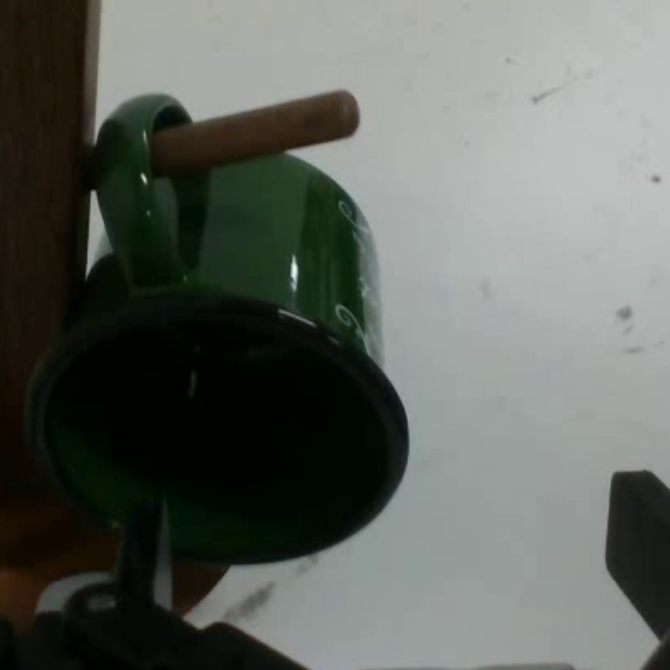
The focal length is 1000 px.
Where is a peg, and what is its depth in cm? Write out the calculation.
Position in the image: (253, 129)
Edge pixels: (154, 157), (358, 110)
Size in the image = sqrt((358 - 154)^2 + (157 - 110)^2) = 209 px
True size: about 4.3 cm
Depth = focal length * true size / size in the image = 1000 * 4.3 / 209 = 20.6 cm
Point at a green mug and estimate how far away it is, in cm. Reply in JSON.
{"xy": [220, 382], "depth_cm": 29.0}
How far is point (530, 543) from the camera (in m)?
0.356
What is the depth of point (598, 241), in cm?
46.2
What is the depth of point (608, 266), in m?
0.453
